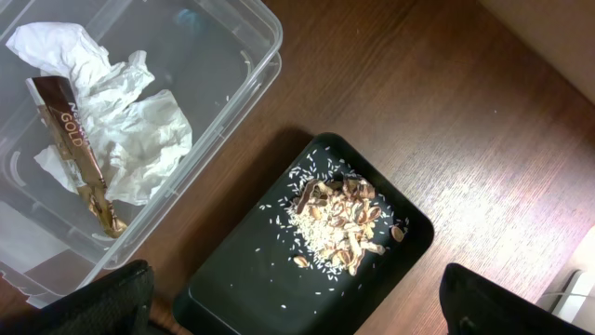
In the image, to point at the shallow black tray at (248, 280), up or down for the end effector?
down

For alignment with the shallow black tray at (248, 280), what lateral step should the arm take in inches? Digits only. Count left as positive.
+2.3

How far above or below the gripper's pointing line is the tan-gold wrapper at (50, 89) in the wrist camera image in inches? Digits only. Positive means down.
-0.8

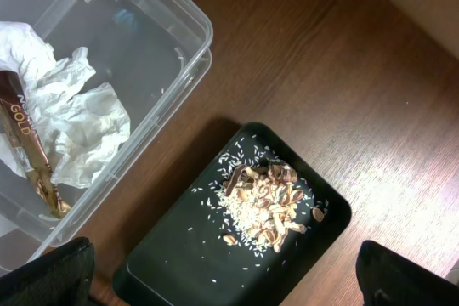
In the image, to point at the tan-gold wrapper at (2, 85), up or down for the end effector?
up

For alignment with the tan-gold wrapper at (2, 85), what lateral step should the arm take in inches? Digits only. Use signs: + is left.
+8.9

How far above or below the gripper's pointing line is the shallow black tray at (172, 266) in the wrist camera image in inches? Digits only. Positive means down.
+8.7

